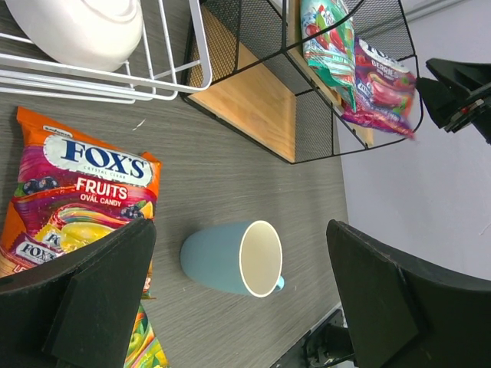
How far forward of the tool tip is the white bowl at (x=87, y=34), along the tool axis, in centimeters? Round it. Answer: approximately 16 cm
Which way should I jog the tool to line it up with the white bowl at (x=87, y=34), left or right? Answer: left
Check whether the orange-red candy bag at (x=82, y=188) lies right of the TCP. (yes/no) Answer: no
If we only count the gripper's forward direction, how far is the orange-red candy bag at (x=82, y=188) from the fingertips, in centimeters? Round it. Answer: approximately 8 cm
